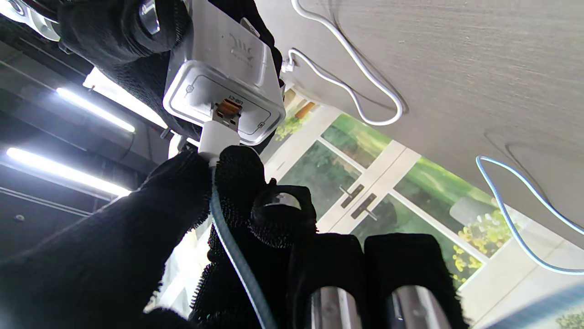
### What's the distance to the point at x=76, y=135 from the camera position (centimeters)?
I'd say 252.4 cm.

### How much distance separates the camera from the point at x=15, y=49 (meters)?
Somewhere near 2.518 m.

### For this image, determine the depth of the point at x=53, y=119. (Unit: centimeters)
The point at x=53, y=119 sits about 245.3 cm away.

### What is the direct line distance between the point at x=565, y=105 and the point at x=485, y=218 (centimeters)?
Approximately 31.5 cm.

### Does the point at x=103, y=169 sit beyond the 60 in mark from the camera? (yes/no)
yes

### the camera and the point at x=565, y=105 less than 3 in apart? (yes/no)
no

